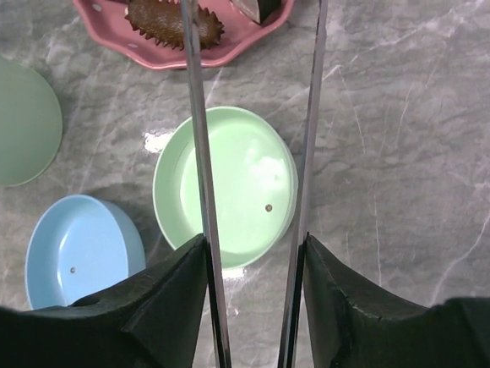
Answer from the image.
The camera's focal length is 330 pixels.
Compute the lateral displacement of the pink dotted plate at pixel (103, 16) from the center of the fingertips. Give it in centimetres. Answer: Probably 12.4cm left.
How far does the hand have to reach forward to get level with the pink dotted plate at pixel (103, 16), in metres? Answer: About 0.193m along the axis.
